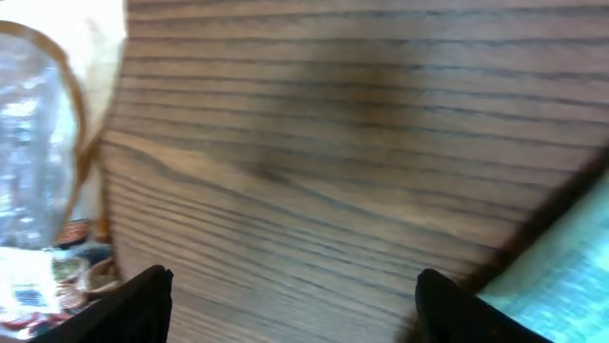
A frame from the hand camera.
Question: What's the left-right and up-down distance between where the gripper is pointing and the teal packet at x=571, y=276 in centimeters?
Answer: 8 cm right and 0 cm up

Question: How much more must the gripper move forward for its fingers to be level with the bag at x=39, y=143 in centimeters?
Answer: around 5 cm

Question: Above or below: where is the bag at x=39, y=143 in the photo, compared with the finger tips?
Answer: above

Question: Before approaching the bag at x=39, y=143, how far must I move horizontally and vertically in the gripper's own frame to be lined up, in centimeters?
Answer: 11 cm left and 3 cm up

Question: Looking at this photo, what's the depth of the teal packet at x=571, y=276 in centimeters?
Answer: around 9 cm

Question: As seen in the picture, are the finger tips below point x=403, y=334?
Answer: no

